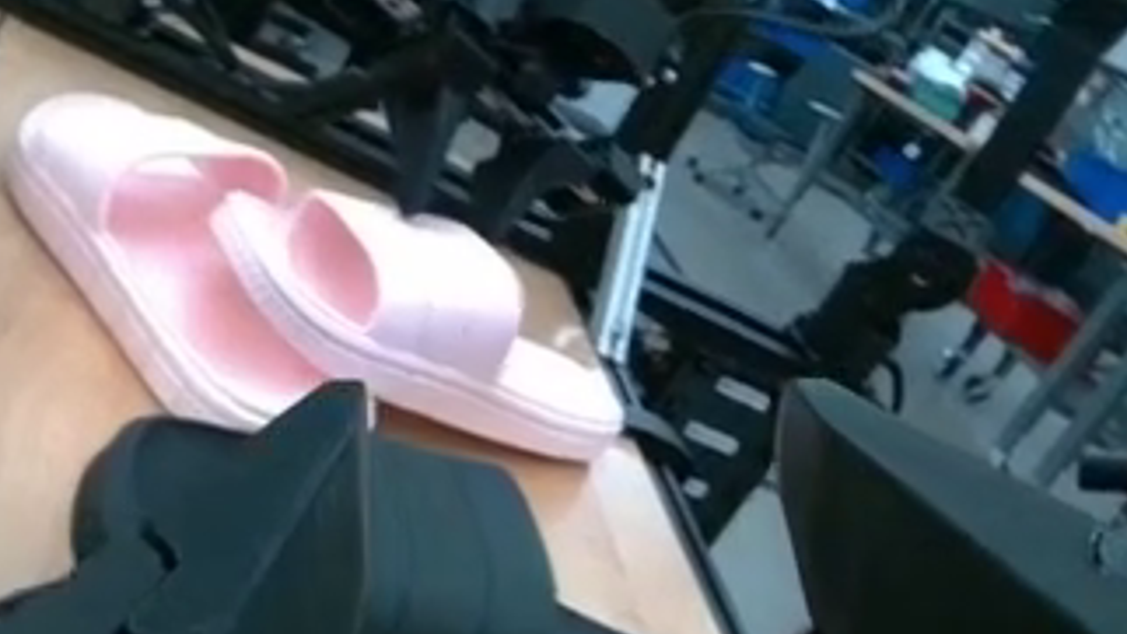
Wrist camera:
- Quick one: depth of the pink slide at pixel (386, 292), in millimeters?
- 446 millimeters, roughly.
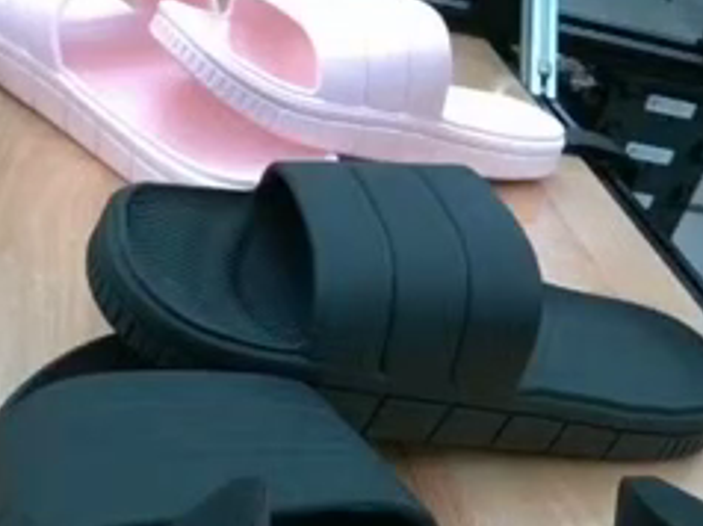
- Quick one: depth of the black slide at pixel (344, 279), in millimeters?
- 258 millimeters, roughly.
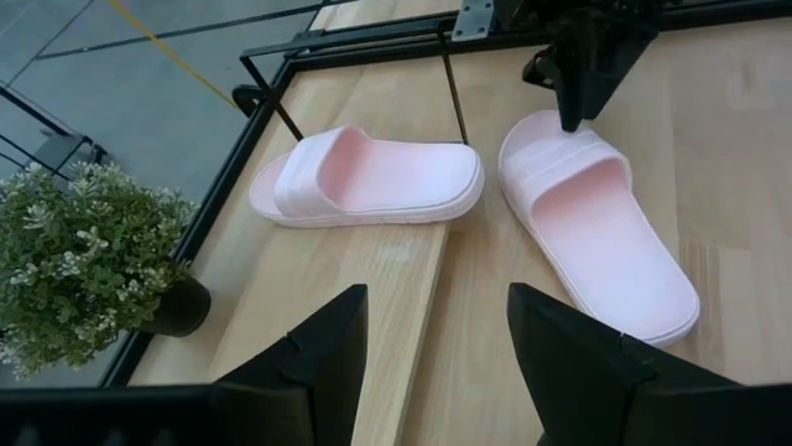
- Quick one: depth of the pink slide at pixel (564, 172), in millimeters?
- 344 millimeters, roughly.
